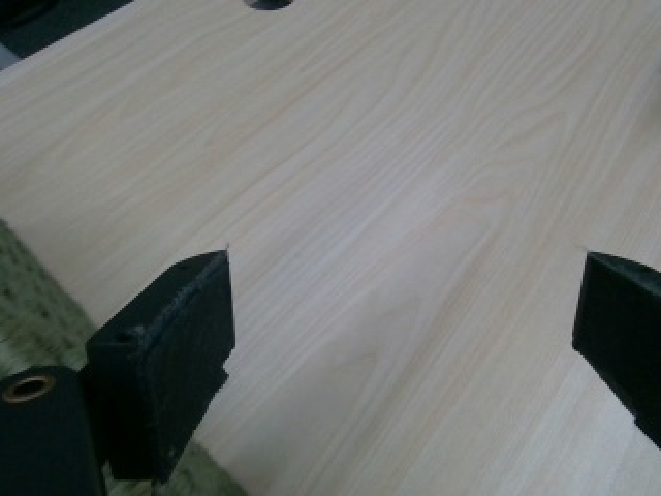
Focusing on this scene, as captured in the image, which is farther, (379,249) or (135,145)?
(135,145)

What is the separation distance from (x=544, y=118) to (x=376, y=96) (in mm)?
128

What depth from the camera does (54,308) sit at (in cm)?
21.5

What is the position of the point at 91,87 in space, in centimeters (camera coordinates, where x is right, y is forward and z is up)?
(-18.2, 35.5, 12.3)

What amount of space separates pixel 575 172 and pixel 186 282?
299 millimetres

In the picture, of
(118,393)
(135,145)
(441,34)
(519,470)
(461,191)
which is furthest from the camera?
(441,34)

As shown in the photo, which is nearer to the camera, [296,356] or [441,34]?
[296,356]

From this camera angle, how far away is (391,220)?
0.934 ft

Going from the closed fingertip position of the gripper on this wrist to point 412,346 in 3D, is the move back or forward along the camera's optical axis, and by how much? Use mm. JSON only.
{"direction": "forward", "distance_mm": 132}

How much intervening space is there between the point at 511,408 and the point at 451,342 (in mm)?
45

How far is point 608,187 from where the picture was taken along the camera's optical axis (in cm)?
29.3

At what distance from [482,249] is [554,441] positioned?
0.371 ft

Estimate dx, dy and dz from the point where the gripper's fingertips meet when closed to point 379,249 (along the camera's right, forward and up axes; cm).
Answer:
(1.1, 16.3, 0.6)

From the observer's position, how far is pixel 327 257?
0.895 ft

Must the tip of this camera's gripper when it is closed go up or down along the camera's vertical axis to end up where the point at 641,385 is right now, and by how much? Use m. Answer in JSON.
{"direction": "down", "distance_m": 0.018}

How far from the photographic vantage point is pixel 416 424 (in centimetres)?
22.3

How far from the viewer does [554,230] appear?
0.908 ft

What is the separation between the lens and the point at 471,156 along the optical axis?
31.0 cm

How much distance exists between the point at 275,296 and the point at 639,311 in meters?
0.21

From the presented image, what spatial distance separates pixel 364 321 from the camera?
0.25 m

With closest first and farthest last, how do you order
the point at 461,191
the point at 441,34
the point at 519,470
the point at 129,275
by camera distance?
the point at 519,470
the point at 129,275
the point at 461,191
the point at 441,34

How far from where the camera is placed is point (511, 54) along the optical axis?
14.32 inches

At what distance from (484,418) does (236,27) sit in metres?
0.36

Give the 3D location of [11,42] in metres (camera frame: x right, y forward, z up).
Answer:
(-0.969, 1.429, 0.627)

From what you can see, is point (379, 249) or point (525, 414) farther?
point (379, 249)

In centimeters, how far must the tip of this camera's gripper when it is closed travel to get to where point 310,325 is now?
14.8

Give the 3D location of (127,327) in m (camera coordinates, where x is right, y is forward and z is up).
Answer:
(-0.030, 0.068, -0.012)
